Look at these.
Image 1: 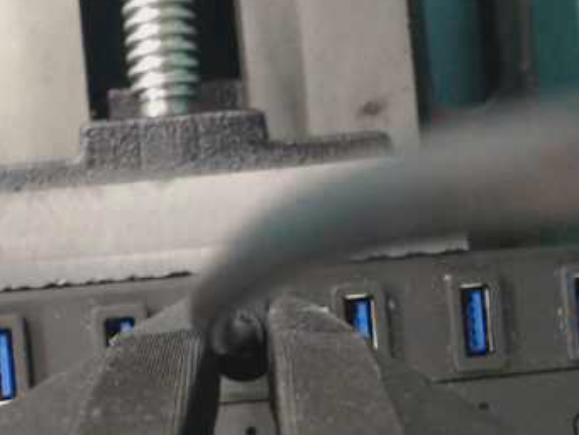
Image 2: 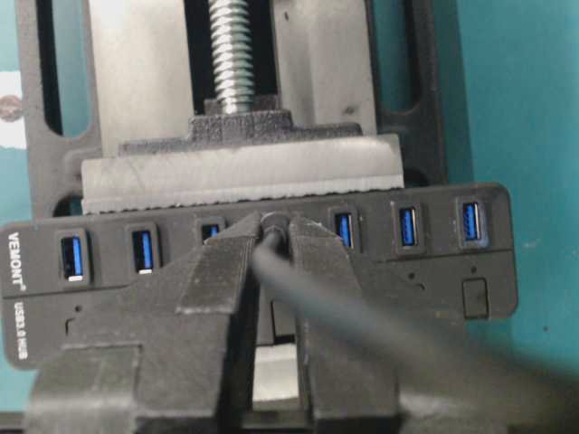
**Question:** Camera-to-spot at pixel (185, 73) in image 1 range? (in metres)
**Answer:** Around 0.201 m.

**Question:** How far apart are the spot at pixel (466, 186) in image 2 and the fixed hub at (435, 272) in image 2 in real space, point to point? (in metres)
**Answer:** Around 0.029 m.

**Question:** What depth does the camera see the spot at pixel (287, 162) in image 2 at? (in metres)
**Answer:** I'd say 0.180 m.

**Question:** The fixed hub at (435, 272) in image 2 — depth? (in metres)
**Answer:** Close to 0.186 m.

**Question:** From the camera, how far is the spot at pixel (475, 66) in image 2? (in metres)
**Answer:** Its depth is about 0.243 m.

